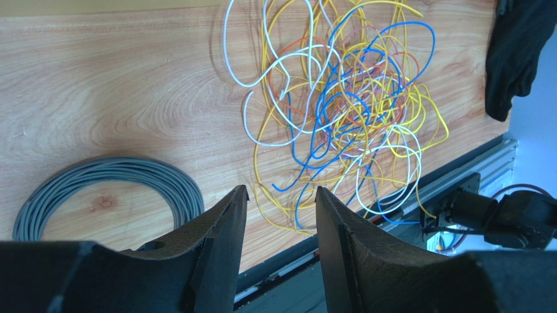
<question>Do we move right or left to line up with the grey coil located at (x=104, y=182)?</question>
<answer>left</answer>
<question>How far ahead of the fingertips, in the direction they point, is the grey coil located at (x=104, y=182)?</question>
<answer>around 0.032 metres</answer>
